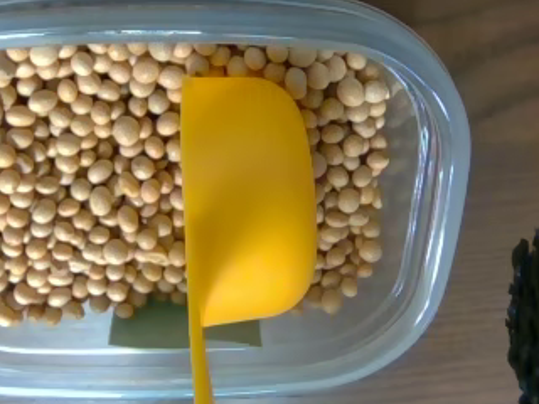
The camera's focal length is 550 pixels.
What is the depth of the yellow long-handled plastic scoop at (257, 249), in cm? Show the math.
Actual size ~ 3.3 cm
Edge pixels: (185, 252), (315, 247)
Size in the image = sqrt((315 - 185)**2 + (252 - 247)**2) = 130 px
Distance from the camera = focal length * actual size / size in the image = 550 * 3.3 / 130 = 14.0 cm
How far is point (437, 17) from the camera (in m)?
0.190
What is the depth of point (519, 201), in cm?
22.4
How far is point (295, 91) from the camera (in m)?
0.143
